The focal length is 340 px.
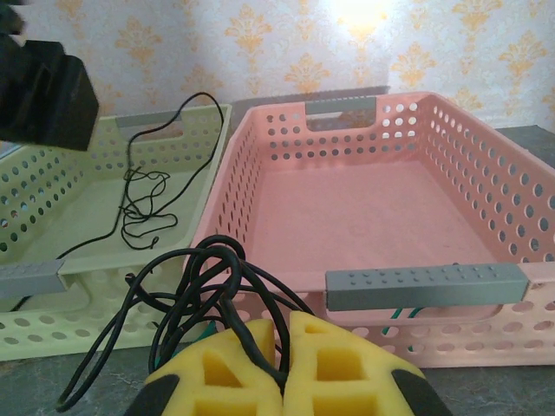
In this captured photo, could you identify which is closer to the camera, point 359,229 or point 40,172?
point 359,229

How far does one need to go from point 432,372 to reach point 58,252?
322 millimetres

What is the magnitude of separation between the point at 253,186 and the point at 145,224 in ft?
0.382

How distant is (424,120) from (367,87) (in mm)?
117

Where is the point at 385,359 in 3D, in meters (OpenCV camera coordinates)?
(0.021, 0.031, 0.067)

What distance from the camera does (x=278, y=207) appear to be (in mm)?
347

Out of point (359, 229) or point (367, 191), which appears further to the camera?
point (367, 191)

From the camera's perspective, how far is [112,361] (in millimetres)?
213

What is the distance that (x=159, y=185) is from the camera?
41.5 centimetres

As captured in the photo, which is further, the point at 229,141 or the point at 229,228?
the point at 229,141

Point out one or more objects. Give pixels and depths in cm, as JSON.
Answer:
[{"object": "pink basket", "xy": [486, 173], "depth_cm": 26.9}]

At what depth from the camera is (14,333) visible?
20.1 cm

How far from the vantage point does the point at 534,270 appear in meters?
0.135

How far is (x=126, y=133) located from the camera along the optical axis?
0.419 meters

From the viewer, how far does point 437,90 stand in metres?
0.465

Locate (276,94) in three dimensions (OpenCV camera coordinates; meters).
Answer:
(-0.007, -0.153, 0.466)

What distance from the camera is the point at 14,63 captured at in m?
0.167

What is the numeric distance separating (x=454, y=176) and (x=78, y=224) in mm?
382
